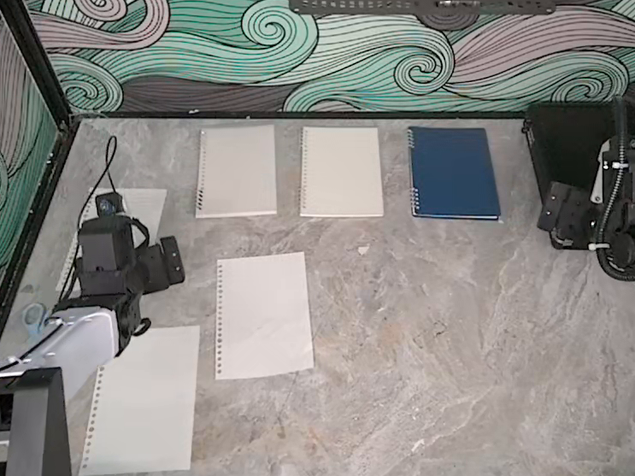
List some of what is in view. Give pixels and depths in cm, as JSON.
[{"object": "near open spiral notebook", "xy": [340, 167], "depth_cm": 115.1}]
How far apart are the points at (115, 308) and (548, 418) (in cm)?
60.0
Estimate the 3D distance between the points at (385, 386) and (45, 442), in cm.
54.0
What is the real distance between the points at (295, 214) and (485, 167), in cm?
36.3
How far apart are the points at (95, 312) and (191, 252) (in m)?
0.397
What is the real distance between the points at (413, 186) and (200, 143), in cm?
40.8
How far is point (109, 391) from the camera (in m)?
0.888
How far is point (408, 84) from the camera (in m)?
1.232
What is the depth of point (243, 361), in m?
0.911
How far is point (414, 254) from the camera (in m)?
1.031
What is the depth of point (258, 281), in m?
1.001
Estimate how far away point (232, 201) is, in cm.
109.7
